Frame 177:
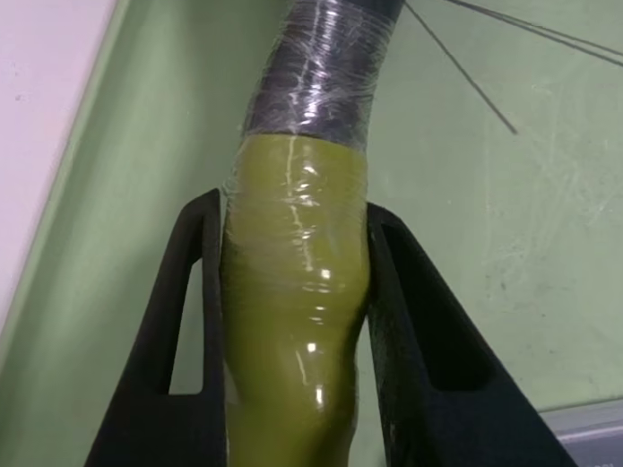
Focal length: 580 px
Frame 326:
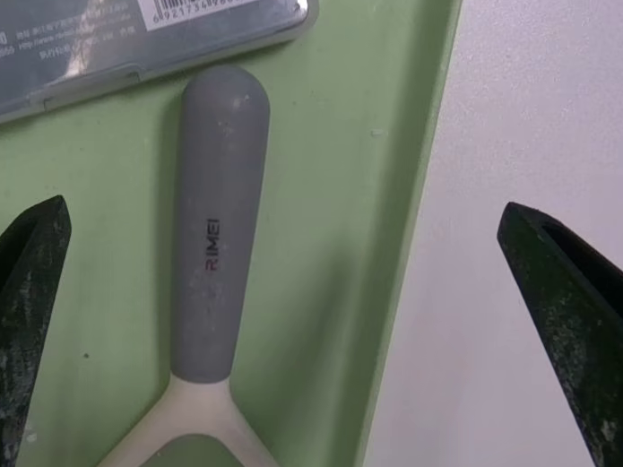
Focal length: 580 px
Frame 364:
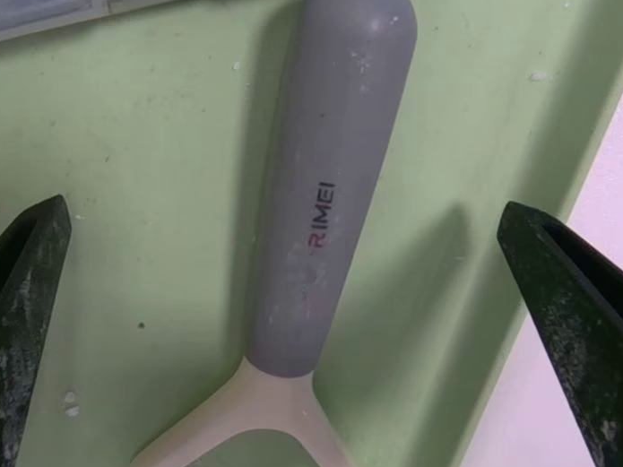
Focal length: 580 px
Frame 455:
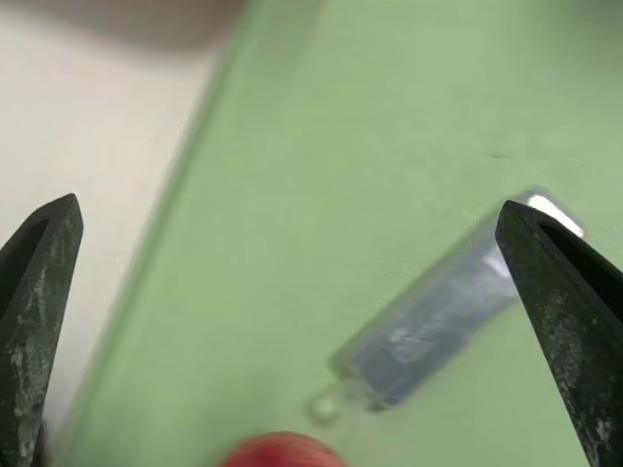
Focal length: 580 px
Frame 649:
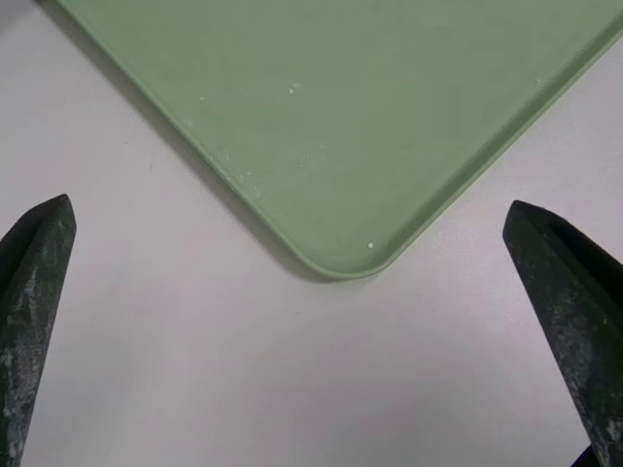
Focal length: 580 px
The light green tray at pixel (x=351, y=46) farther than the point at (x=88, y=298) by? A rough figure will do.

Approximately 4 cm.

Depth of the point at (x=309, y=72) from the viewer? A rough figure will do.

It's 31 cm away.

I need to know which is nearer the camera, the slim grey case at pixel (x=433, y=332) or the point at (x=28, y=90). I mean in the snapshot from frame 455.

The closer one is the slim grey case at pixel (x=433, y=332).

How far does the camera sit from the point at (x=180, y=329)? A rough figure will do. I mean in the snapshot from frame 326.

Roughly 15 cm.

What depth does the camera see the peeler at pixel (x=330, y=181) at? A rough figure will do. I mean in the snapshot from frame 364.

It's 11 cm away.

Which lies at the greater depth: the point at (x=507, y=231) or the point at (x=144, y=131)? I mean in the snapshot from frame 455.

The point at (x=144, y=131), it's more distant.

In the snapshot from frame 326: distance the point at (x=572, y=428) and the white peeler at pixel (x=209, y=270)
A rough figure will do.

~14 cm

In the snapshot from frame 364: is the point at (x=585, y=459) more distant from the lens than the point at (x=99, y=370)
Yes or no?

yes

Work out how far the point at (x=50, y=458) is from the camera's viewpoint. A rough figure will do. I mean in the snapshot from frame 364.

I'd say 14 cm.

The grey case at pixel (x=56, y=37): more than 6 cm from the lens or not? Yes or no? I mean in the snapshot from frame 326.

yes

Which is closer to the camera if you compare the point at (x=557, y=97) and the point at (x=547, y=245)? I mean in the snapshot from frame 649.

Pretty sure it's the point at (x=547, y=245).

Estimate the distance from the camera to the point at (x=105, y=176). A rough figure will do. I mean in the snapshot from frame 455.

Roughly 31 cm.

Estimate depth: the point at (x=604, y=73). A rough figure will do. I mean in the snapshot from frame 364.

Approximately 13 cm.

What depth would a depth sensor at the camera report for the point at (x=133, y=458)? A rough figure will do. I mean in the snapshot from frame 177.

7 cm.

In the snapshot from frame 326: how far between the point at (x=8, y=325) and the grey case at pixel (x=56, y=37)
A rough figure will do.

About 8 cm apart.

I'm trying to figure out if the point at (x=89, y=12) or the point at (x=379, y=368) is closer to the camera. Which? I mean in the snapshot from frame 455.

That would be the point at (x=379, y=368).

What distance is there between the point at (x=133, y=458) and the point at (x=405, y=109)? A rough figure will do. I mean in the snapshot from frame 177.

The distance is about 12 cm.

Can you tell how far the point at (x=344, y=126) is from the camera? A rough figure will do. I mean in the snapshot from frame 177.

The depth is 11 cm.

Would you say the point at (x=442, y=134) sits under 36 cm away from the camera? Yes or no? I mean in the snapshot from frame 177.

yes

